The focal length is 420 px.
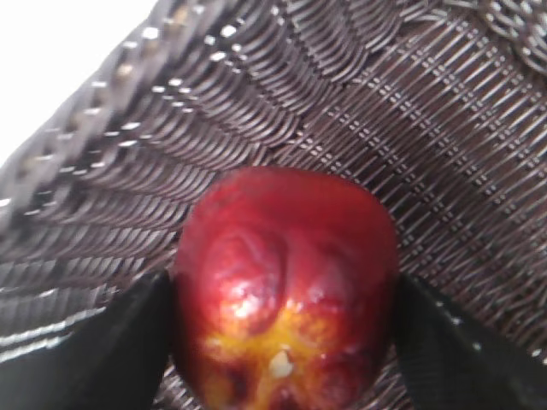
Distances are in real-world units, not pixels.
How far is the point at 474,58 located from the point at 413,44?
0.03 meters

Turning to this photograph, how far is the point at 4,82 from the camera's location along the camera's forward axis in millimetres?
214

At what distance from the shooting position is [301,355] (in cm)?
9.5

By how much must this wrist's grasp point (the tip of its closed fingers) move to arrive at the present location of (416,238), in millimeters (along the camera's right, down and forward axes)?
(60, -12, 66)

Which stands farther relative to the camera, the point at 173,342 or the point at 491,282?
the point at 491,282

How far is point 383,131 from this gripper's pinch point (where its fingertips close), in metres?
0.10

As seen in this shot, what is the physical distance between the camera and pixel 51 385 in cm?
6.7

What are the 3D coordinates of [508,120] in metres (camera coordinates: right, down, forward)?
(0.097, -0.031, 0.177)

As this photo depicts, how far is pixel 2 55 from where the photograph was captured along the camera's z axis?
0.21 meters

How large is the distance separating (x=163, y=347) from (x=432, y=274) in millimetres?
123

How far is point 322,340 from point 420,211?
108 millimetres

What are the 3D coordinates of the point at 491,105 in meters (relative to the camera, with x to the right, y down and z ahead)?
(0.091, -0.037, 0.178)

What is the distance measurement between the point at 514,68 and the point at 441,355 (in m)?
0.14

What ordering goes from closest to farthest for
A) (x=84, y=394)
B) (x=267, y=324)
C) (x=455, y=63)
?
1. (x=84, y=394)
2. (x=267, y=324)
3. (x=455, y=63)

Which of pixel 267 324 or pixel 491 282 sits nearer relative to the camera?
pixel 267 324

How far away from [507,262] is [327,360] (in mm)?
122

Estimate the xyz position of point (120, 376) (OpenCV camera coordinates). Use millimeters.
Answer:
(-32, 37, 86)

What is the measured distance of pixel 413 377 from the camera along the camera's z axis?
0.352ft

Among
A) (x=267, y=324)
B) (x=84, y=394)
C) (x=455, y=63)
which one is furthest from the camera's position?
(x=455, y=63)

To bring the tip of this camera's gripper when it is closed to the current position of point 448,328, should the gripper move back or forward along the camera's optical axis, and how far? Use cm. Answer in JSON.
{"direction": "back", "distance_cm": 3.2}

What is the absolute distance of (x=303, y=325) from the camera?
9.3cm

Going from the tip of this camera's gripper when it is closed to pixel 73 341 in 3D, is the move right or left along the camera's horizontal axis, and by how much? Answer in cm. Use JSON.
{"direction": "left", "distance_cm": 4.2}

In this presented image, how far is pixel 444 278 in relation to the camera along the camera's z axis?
0.606ft

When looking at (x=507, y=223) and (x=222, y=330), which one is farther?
(x=507, y=223)

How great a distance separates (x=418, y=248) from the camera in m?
0.19

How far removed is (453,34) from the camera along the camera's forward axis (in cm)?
17.8
